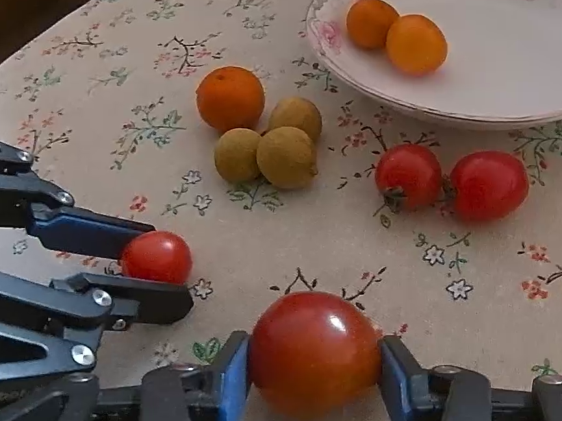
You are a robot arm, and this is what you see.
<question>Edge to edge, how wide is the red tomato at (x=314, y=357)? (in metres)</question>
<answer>About 0.036 m.</answer>
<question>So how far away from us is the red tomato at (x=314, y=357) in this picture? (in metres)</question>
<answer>About 0.124 m.</answer>
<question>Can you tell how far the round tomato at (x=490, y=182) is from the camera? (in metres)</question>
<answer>About 0.186 m.</answer>
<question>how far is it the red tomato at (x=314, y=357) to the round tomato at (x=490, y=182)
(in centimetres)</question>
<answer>About 10.8 cm.</answer>
